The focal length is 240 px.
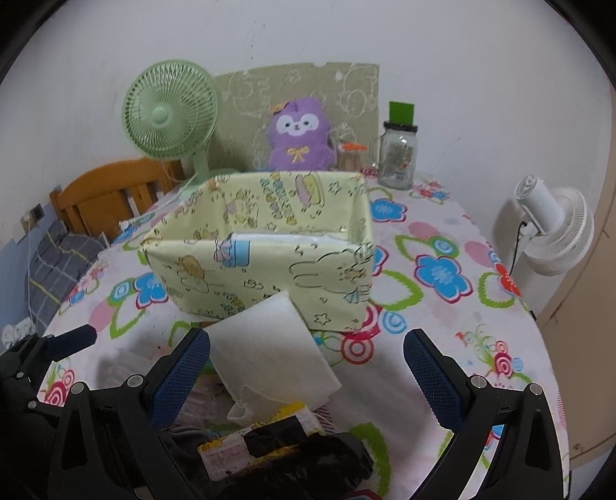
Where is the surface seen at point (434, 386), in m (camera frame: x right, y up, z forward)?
(0.050, -0.048, 0.074)

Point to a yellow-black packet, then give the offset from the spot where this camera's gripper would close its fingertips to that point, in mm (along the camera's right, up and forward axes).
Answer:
[262, 435], offset (-25, -58, -25)

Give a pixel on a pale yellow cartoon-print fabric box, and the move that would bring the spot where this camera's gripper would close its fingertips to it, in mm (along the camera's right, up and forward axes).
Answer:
(270,265), offset (-26, 35, 33)

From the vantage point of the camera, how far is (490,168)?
0.492 metres

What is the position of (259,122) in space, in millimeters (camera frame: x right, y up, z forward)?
(-120, 362, 522)

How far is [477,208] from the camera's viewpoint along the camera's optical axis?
0.580 m

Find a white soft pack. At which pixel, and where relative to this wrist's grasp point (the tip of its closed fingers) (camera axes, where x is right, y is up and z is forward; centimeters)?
[270,354], offset (-2.5, -2.4, 1.9)

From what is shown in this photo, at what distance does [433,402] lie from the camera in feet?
0.234

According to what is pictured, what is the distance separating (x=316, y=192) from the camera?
0.276 metres

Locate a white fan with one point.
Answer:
[554,235]

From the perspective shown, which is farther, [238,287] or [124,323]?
[124,323]

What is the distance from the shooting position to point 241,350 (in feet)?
0.483

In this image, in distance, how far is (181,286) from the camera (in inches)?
7.67

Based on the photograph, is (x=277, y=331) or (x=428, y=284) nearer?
(x=277, y=331)

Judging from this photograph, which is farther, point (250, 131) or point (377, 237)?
point (250, 131)

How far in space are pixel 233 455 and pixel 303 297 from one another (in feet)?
0.407

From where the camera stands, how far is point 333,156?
471mm

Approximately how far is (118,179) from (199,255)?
2.570 ft

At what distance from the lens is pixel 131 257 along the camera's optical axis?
1.081 feet

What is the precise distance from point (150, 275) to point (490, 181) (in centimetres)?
84.9

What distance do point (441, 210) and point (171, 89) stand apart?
548 mm
